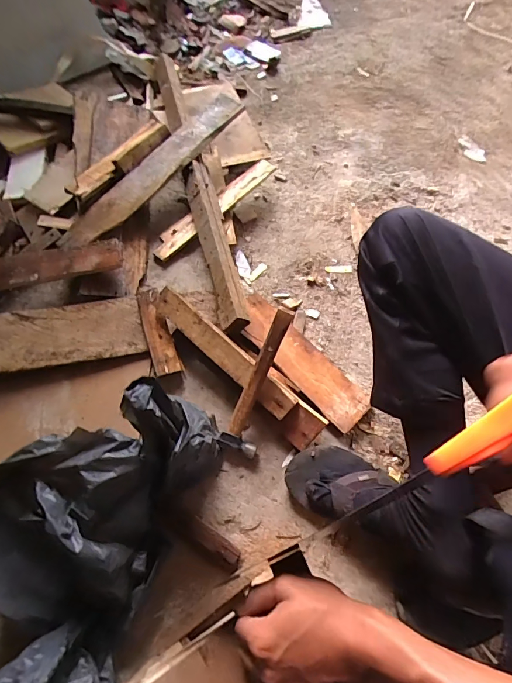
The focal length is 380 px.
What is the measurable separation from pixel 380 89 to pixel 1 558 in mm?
1400

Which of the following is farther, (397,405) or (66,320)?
(66,320)

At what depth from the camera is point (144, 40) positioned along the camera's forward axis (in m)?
1.149

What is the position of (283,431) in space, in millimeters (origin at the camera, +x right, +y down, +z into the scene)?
(46, 151, 641)

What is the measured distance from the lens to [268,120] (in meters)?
1.076

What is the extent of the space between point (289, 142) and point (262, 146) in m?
0.084

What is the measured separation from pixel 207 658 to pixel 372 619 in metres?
0.167

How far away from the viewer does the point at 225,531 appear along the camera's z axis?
1.945ft

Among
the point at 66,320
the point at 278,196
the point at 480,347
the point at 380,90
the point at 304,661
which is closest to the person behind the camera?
the point at 304,661

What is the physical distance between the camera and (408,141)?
1.051 m

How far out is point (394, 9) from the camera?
1.325 m

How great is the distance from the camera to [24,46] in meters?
0.969

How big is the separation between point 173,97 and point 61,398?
81.3cm

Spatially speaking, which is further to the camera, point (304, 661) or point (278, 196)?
point (278, 196)

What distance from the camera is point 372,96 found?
1128mm

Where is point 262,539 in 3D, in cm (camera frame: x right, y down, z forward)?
(0.9, 30.4, 58.7)

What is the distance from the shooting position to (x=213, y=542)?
56.5cm

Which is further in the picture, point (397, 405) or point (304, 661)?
point (397, 405)

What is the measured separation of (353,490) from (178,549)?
28.1cm

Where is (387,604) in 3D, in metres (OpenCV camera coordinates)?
(0.190, 0.379, 0.550)

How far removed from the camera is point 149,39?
115.9 centimetres

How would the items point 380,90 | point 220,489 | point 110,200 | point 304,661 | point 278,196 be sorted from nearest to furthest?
point 304,661 → point 220,489 → point 110,200 → point 278,196 → point 380,90

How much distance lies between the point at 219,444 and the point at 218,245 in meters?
0.366
